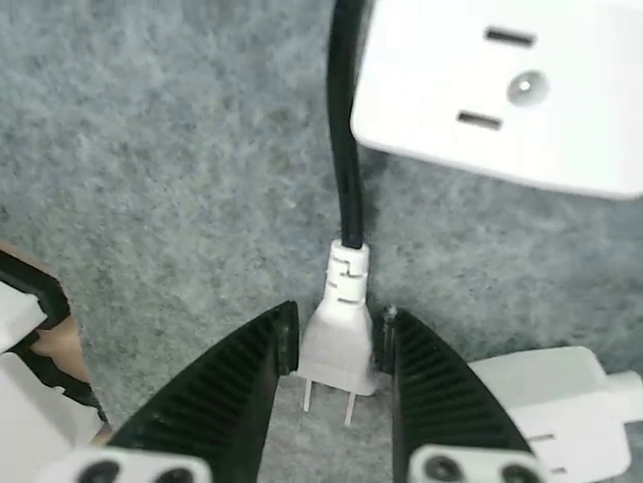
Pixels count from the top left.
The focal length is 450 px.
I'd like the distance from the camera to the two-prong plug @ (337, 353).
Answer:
12.0 cm.
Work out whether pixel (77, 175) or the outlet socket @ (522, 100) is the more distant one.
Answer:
Pixel (77, 175).
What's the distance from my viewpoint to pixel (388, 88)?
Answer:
7.6 cm.
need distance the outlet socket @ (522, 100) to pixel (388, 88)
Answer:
2.1 cm.
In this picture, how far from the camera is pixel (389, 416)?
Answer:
14.7 cm.
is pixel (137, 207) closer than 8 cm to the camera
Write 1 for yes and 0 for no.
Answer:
0
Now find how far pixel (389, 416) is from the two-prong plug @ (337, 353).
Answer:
4.2 cm.
